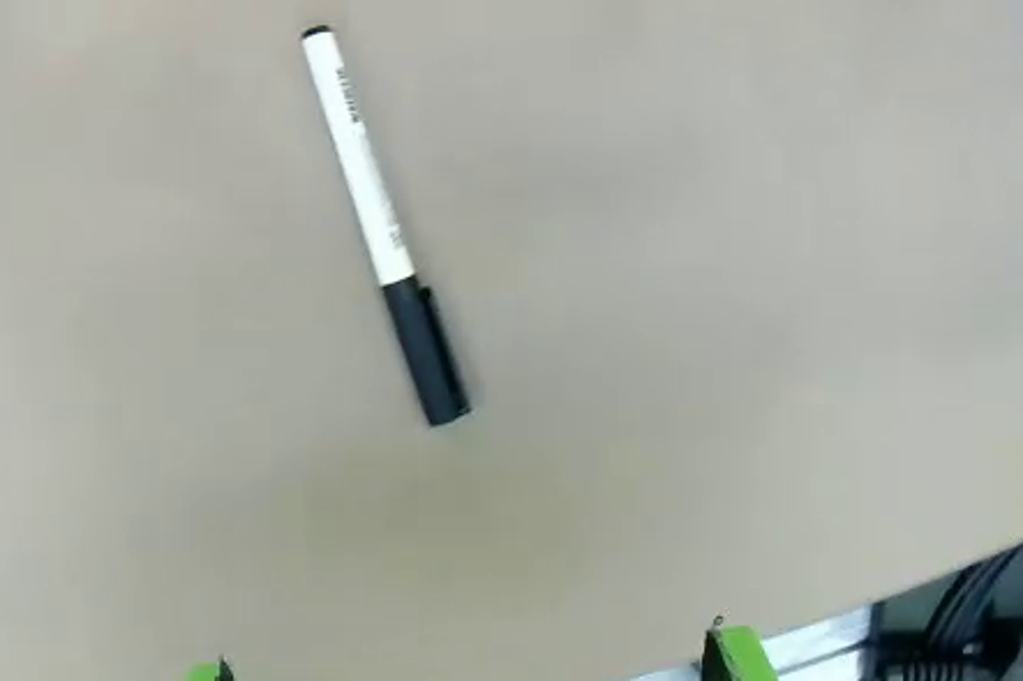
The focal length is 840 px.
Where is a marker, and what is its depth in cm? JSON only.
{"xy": [382, 232], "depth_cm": 26.9}
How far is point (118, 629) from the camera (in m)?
0.324
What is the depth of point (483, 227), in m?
0.271
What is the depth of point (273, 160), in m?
0.271
